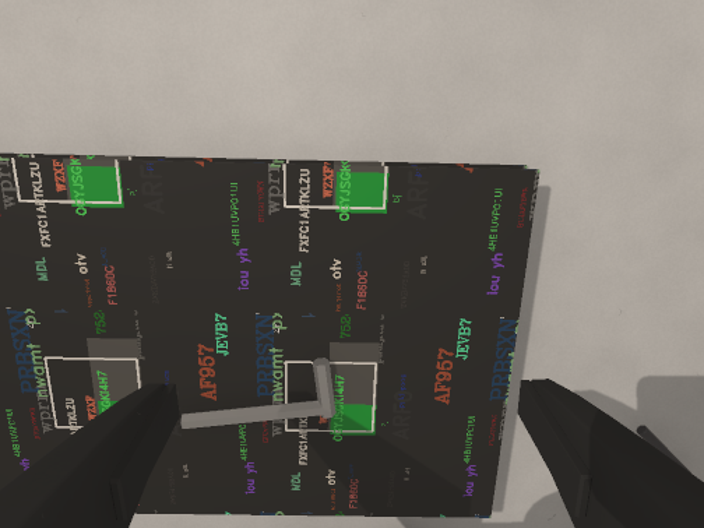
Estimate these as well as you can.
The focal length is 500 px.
pixel (x=598, y=391) camera range (centimeters) = 18.0
viewer distance to the book at (x=231, y=319) (centimeters) = 15.4
the hex key at (x=273, y=411) camera distance (centimeters) = 16.0
camera-to-pixel (x=218, y=397) distance (centimeters) = 16.3
